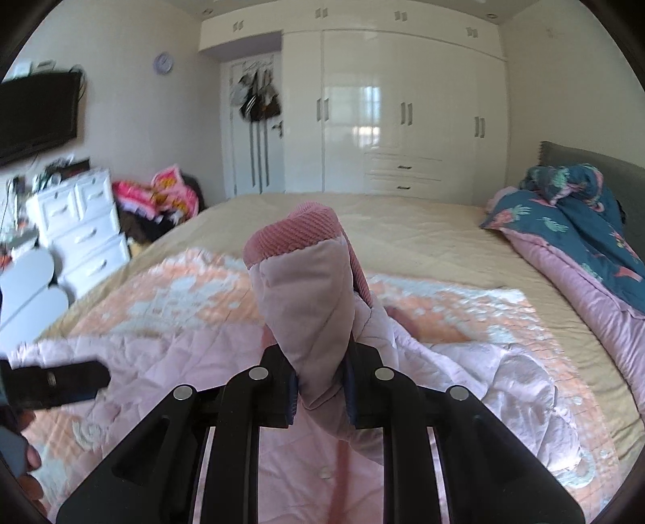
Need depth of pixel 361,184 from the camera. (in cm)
I'd say 232.1 cm.
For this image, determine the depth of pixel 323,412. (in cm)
8.6 cm, roughly.
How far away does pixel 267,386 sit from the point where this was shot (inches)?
2.7 in from the camera.
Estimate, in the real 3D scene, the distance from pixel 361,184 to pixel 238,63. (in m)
That's roughly 2.291 m.
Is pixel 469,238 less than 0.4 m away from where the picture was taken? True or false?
False.
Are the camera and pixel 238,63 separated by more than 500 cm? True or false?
False.
